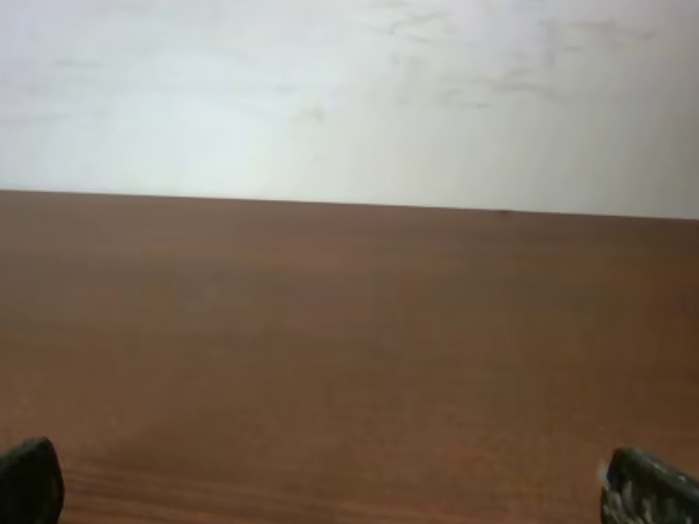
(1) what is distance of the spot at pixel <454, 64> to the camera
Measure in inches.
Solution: approximately 21.8 in
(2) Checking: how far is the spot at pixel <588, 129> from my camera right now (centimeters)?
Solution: approximately 57.5 cm
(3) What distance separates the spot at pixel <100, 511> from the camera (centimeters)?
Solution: approximately 28.0 cm
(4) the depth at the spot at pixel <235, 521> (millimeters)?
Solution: approximately 277 mm
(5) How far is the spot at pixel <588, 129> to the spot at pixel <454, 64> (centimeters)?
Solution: approximately 15.4 cm
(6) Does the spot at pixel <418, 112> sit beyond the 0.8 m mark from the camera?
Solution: no
